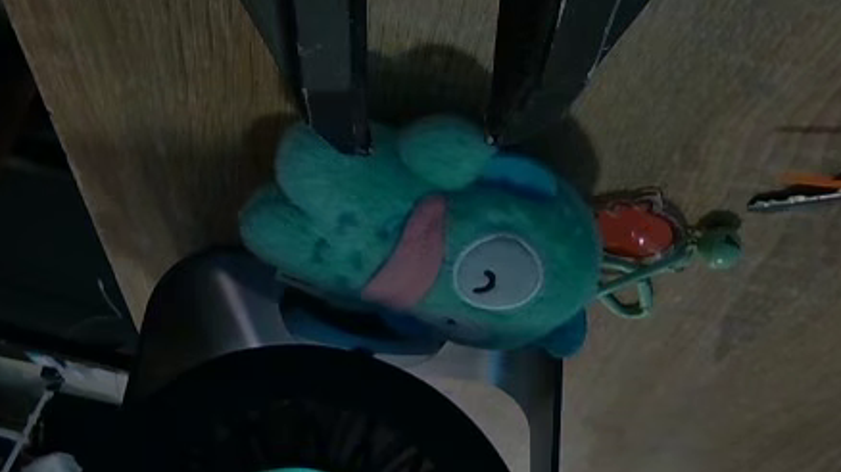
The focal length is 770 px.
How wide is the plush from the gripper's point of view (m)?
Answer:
0.091 meters
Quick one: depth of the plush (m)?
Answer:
0.198 meters
